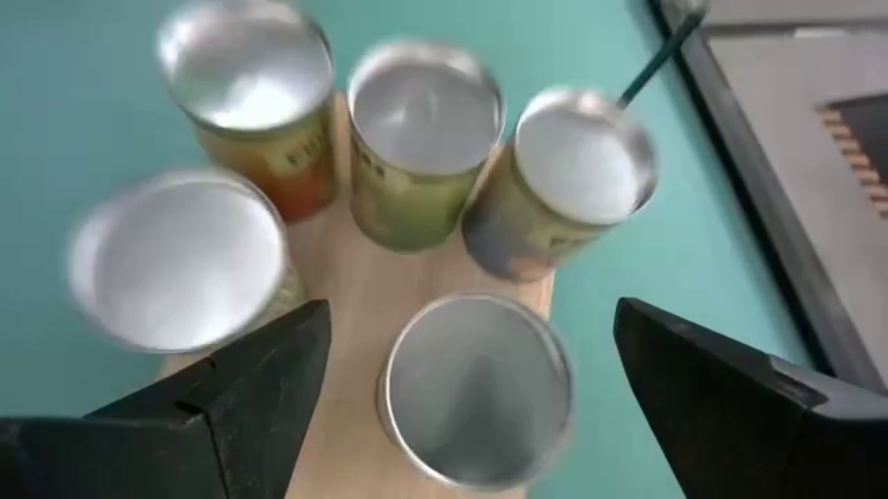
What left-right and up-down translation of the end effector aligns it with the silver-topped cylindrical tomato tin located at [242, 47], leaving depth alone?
I'd say 9.0 cm left and 6.8 cm up.
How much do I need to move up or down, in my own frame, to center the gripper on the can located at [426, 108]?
Looks like 4.5 cm up.
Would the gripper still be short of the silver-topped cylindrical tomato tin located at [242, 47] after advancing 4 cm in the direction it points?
yes
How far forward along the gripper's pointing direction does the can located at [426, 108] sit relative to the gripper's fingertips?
It's 9.6 cm.
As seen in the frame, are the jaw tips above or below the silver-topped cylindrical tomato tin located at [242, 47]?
In the frame, the jaw tips are below the silver-topped cylindrical tomato tin located at [242, 47].
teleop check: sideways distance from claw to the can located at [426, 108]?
Roughly 1.8 cm left for the can located at [426, 108].
